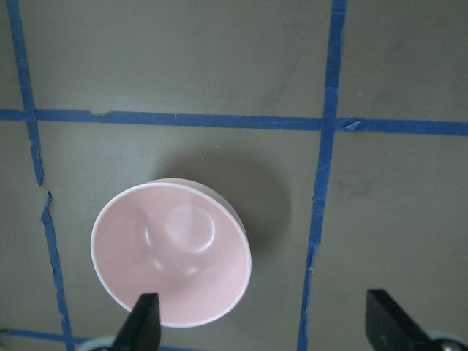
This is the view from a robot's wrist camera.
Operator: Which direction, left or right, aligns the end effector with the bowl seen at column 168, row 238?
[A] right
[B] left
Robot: B
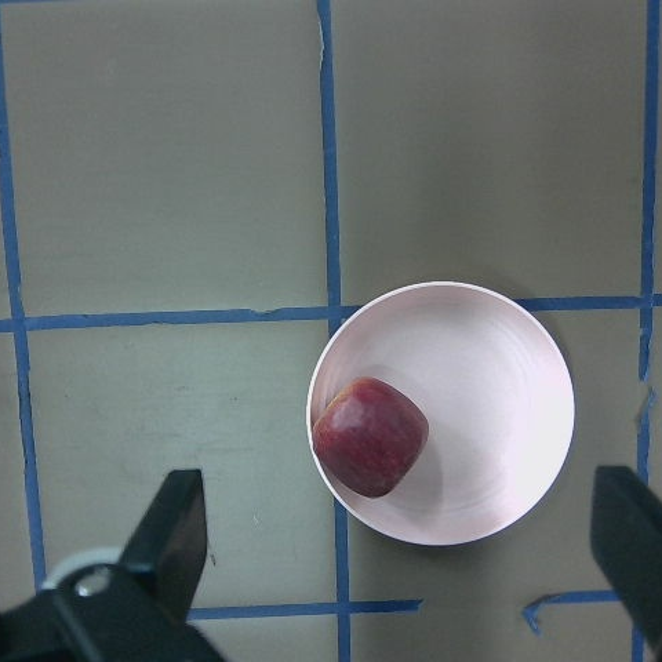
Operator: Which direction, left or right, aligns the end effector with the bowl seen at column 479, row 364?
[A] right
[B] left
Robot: A
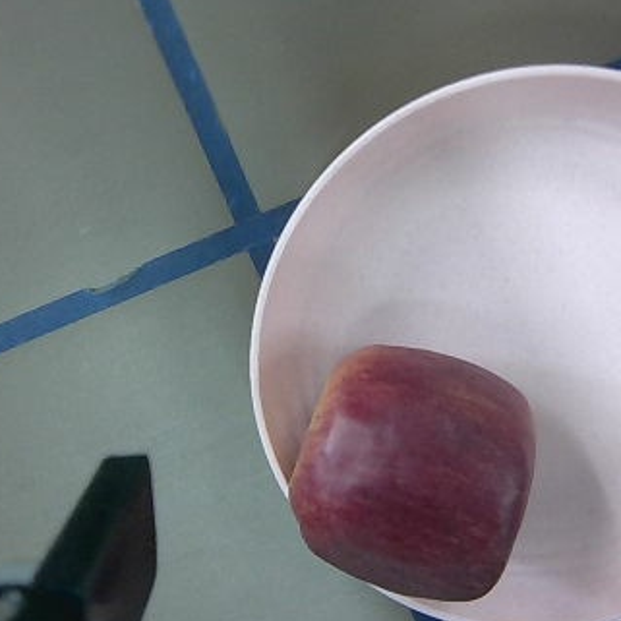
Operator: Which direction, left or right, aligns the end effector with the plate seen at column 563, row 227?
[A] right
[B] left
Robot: A
